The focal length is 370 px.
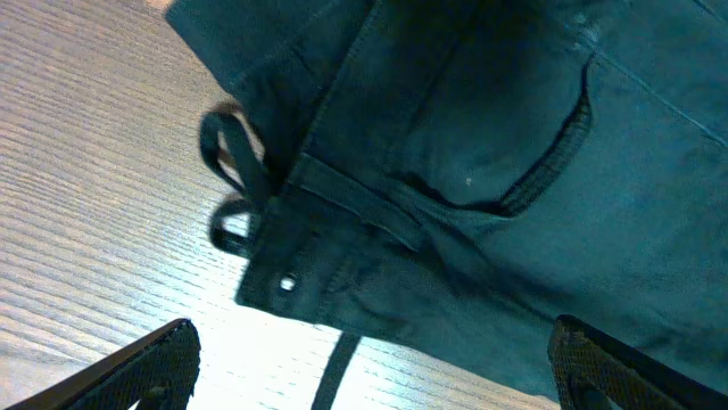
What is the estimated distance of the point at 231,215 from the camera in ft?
0.639

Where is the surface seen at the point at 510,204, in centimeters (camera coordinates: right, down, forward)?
(8.0, -0.1, 20.5)

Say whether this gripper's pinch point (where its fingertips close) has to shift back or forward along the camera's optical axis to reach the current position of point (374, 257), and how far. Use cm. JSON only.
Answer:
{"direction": "forward", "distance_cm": 10.3}

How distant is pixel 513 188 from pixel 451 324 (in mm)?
83

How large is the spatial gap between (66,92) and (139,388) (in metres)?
0.179

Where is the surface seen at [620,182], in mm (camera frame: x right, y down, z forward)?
(146, -13, 210)

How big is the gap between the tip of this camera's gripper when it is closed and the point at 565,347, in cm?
4.7

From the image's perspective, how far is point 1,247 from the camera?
187 millimetres

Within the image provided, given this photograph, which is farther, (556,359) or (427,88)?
(427,88)

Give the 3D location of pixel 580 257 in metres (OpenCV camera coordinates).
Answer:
(0.124, 0.030, 0.212)

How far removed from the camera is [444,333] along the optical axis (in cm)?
20.7

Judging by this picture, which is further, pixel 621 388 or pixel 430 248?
pixel 430 248

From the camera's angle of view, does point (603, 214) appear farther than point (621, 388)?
Yes

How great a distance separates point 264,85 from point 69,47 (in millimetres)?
98

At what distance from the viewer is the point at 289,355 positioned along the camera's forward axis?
205 millimetres

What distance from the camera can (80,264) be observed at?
0.191m

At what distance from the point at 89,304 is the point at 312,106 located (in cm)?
15.7

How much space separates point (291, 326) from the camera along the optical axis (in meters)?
0.203

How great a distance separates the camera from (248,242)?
0.194m

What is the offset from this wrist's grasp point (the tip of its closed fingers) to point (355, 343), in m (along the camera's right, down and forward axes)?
(-0.005, 0.043, 0.112)

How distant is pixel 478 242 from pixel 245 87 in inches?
5.82

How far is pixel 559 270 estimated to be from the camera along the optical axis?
21.2 centimetres

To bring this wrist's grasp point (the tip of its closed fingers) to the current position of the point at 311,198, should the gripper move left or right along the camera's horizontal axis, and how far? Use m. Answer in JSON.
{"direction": "left", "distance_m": 0.028}

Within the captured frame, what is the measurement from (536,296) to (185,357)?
0.619ft

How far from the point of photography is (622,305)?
0.218 m
